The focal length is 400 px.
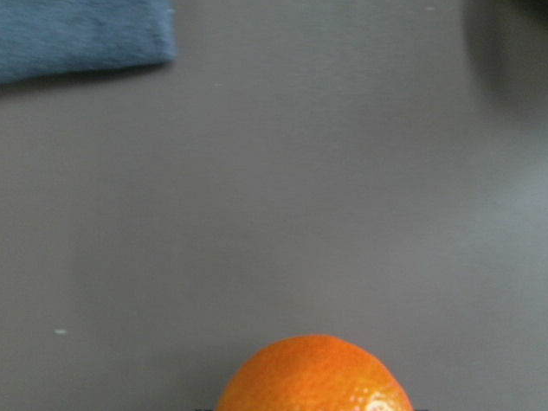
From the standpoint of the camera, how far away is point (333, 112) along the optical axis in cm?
18.4

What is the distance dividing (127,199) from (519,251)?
0.178m

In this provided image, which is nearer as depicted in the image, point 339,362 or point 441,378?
point 339,362

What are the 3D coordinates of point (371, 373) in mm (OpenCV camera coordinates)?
(31, 54, 128)

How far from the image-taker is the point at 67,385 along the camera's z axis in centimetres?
17.7

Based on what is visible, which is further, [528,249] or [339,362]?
[528,249]

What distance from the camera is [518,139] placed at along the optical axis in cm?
18.1

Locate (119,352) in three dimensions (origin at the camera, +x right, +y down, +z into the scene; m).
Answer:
(-0.068, 0.065, 0.178)

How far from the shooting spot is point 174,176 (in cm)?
18.4

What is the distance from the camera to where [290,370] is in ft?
0.413

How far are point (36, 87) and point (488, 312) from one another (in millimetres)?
230

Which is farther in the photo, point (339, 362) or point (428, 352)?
point (428, 352)

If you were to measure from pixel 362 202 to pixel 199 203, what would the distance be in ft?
0.242

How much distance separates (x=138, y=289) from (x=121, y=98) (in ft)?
0.291

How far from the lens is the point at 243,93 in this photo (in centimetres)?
18.6

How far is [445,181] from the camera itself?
0.180 m

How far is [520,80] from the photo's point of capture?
0.183 meters

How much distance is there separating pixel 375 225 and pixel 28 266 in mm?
158

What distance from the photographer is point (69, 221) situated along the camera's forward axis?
0.183 meters

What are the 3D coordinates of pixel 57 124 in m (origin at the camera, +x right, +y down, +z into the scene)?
(-0.101, -0.038, 0.187)

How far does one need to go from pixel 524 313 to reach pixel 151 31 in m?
0.206
